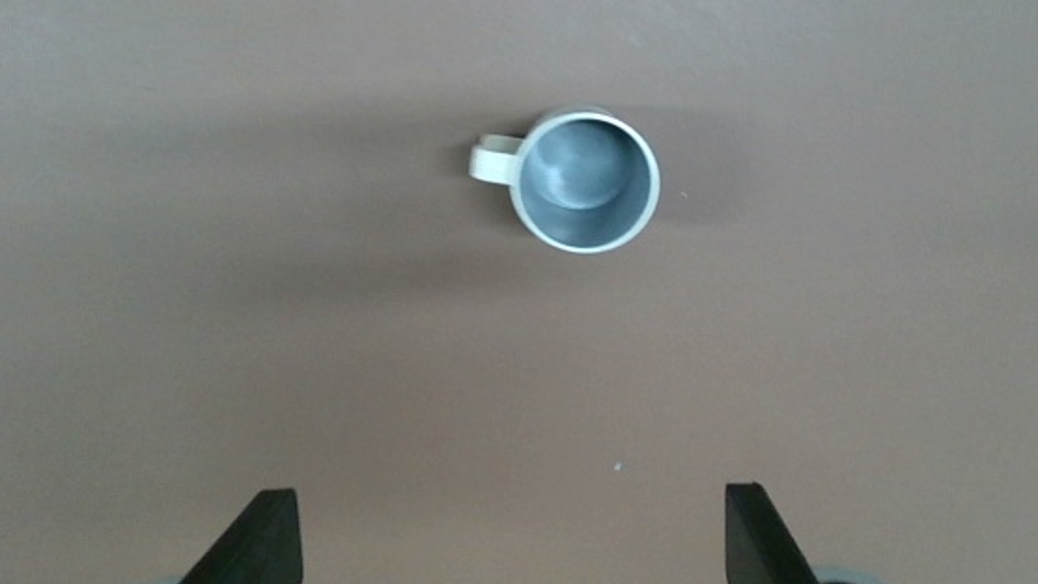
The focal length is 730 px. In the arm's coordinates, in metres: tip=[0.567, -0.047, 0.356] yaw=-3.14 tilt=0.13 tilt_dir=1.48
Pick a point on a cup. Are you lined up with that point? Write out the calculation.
Cup: at (581, 176)
Where the gripper would land: (548, 197)
Error right in the picture ≈ 0.023 m
Error up in the picture ≈ 0.014 m
Picture right, in the arm's axes = (cos(yaw), sin(yaw)) = (cos(-3.14), sin(-3.14)) = (-1.000, -0.002)
Picture up, in the arm's axes = (-sin(yaw), cos(yaw)) = (0.002, -1.000)
Move = error right * picture right + error up * picture up = 0.023 * (-1.000, -0.002) + 0.014 * (0.002, -1.000) = (-0.023, -0.014) m
Goal = tip + move = (0.567, -0.047) + (-0.023, -0.014) = (0.544, -0.061) m
Distance to move = sqrt((-0.023)^2 + (-0.014)^2) = 0.027 m
Lined up (within 0.02 m)? 0.027 >= 0.02, so no
